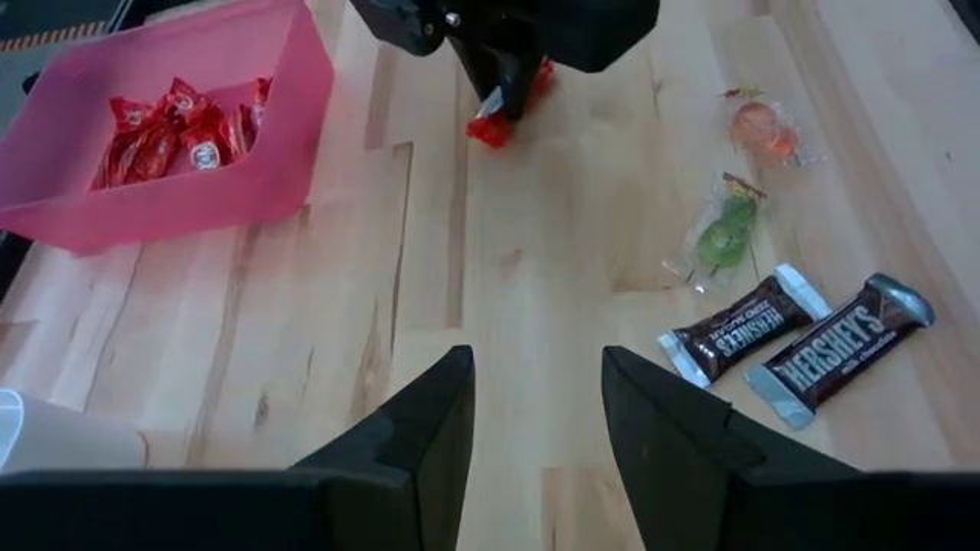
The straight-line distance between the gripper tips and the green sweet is twenty-one centimetres.
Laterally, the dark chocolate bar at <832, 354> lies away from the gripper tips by fifteen centimetres right.
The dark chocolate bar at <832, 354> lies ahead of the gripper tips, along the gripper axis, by eleven centimetres.
